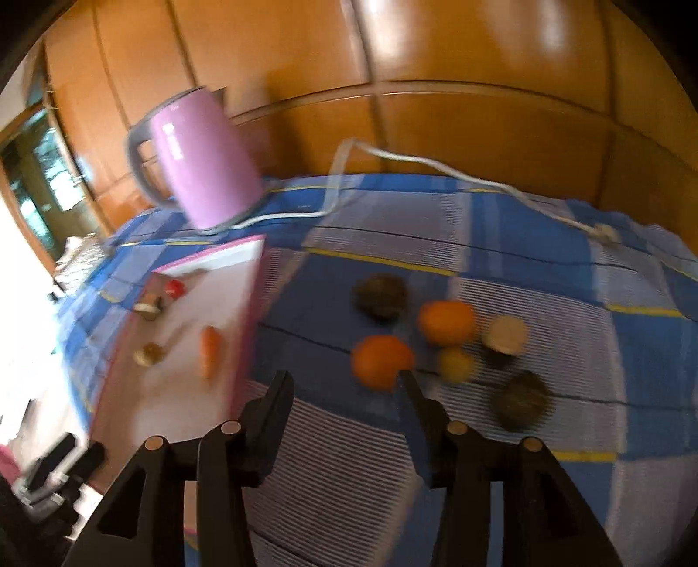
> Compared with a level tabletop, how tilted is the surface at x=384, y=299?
26 deg
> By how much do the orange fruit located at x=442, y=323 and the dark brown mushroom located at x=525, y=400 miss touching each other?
4.1 cm
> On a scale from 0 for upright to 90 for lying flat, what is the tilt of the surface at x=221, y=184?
7 deg
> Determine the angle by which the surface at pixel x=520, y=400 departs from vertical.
77 deg
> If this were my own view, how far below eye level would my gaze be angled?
45 deg
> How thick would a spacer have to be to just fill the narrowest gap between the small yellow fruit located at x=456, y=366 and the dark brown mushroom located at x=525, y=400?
2.2 cm
